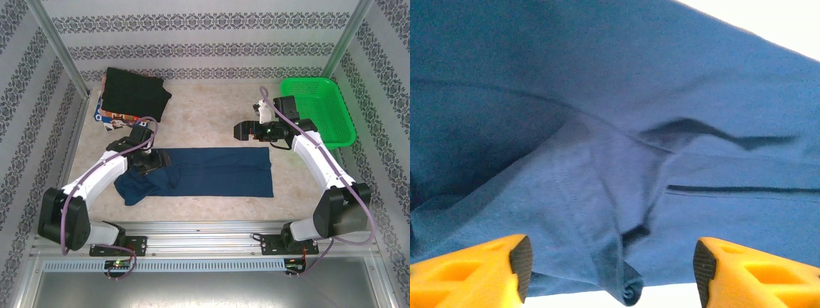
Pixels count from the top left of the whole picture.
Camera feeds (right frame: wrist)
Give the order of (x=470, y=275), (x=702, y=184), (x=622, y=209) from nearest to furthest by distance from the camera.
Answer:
(x=470, y=275) < (x=622, y=209) < (x=702, y=184)

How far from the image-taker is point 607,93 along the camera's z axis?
0.171 metres

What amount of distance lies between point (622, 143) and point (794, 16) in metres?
0.187

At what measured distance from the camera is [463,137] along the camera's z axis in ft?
0.447

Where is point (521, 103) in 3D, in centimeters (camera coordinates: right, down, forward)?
(-5.2, -3.1, 14.6)

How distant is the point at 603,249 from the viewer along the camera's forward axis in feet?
0.573

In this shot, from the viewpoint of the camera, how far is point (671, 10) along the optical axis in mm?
173

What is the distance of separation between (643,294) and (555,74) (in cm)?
19.6

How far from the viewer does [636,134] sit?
0.185 m

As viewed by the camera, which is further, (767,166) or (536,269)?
(767,166)

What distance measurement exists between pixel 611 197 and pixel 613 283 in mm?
58

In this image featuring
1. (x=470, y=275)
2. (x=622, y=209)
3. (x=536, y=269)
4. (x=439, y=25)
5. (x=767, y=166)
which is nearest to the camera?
(x=470, y=275)

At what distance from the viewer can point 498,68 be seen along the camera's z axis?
0.456 ft

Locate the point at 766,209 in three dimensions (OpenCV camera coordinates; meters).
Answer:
(0.159, 0.054, 0.253)

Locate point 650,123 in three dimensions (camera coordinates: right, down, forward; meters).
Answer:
(0.029, -0.024, 0.187)

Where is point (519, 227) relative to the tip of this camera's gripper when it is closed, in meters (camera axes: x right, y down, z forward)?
(-0.057, 0.009, 0.060)

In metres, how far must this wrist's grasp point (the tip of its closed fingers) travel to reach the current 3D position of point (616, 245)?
0.088

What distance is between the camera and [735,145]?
0.695 ft

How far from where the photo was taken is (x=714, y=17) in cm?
18.7

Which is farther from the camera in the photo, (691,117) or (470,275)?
(691,117)

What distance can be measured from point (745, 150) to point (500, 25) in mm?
207

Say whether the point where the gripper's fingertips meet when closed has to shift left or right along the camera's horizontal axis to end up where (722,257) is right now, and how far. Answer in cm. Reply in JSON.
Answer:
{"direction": "right", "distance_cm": 3.3}

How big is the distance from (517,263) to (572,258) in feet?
0.299

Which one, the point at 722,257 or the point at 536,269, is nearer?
the point at 722,257

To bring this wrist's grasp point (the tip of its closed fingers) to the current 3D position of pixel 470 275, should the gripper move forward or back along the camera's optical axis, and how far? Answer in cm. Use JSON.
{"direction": "back", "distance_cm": 3.0}

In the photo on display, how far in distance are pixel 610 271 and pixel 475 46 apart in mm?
159

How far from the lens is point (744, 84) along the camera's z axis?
0.688 feet
